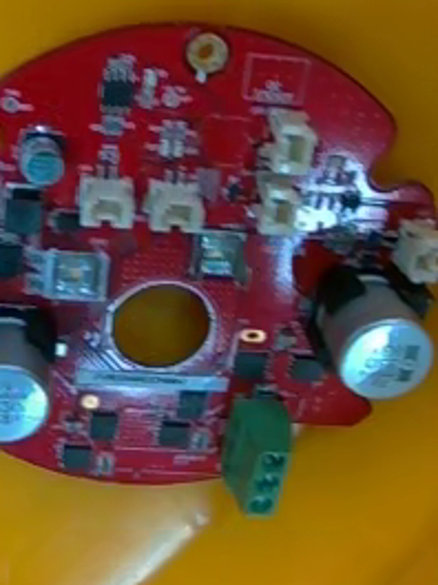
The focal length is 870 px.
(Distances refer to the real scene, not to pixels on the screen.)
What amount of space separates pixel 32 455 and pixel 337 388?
0.059m

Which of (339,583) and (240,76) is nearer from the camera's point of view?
(240,76)

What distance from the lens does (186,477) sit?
0.575 ft

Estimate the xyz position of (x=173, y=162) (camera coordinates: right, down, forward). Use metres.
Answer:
(-0.007, -0.021, 0.139)

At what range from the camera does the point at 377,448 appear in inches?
7.25

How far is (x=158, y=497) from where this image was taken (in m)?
0.180

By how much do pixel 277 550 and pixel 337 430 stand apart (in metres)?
0.030

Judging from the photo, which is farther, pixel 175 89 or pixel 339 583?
pixel 339 583

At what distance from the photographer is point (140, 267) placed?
0.148 m

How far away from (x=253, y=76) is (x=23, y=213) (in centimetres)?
4.2

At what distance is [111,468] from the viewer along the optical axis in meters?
0.171

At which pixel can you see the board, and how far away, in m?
[164, 258], 0.148 m

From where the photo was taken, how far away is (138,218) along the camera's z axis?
142mm

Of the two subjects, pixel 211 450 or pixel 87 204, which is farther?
pixel 211 450

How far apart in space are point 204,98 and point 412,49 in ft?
0.138

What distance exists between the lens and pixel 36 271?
0.145 m

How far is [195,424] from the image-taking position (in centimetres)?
16.9

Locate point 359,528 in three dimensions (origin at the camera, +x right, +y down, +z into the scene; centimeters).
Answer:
(2.8, 4.9, 19.1)
